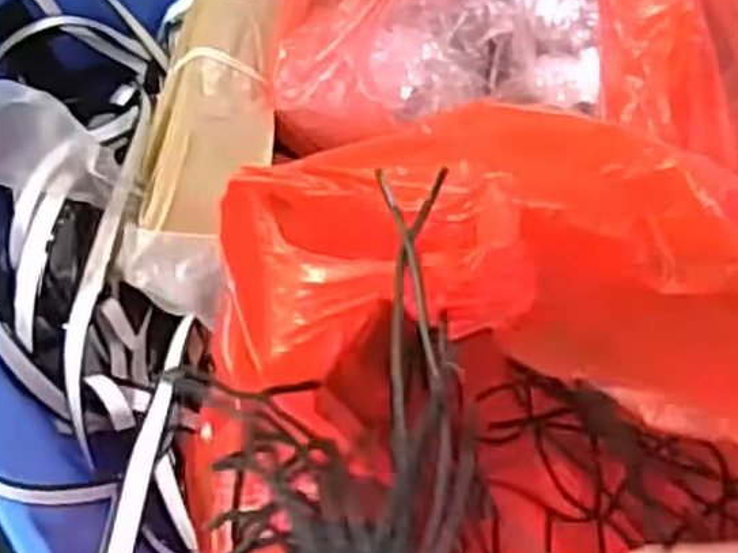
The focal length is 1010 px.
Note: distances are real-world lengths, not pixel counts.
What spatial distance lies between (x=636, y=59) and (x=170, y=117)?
22.3 centimetres

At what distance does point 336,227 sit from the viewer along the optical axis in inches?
16.03

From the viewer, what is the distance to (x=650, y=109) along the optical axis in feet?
1.608

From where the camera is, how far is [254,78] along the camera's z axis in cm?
47.8

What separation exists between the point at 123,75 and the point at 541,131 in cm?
22.0

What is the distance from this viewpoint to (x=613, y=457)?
53.1 centimetres

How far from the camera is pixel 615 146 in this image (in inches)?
17.37

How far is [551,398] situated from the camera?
0.554 m

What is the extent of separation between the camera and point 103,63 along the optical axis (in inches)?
20.06

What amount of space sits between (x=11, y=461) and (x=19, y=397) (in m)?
0.044

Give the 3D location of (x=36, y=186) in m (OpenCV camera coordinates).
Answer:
(-0.146, -0.039, 0.426)

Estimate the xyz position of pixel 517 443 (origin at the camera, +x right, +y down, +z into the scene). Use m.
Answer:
(0.069, 0.080, 0.520)

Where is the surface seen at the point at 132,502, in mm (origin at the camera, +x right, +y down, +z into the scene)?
(-87, 82, 369)

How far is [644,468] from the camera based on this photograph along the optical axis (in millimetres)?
530

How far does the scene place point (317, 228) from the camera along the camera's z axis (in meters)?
0.406
